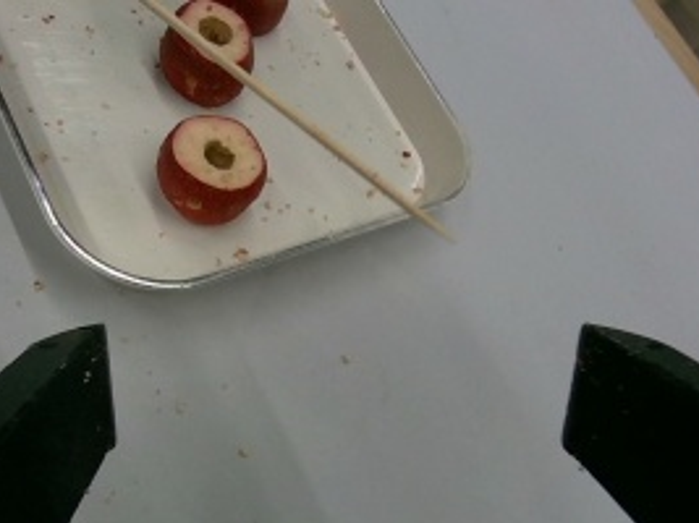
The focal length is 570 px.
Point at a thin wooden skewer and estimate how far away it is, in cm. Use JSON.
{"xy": [205, 45], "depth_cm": 17.1}
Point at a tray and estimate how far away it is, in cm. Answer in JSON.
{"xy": [92, 108], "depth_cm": 17.2}
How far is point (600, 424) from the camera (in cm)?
8.8
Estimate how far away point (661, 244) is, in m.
0.270
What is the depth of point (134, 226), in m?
0.162
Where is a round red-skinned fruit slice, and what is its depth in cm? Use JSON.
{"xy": [213, 168], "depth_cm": 15.7}
